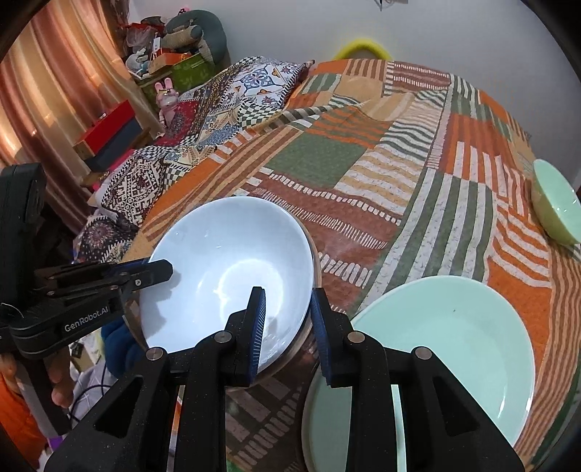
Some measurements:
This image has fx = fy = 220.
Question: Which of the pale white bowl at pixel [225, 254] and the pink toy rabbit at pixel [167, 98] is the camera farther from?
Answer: The pink toy rabbit.

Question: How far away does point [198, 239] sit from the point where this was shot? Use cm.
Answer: 18.0cm.

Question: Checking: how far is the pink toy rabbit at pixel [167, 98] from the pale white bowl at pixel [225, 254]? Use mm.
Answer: 853mm.

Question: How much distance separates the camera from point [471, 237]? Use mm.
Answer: 161mm.

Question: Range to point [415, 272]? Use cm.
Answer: 16.0cm.

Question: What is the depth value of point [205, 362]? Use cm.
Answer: 6.2cm.

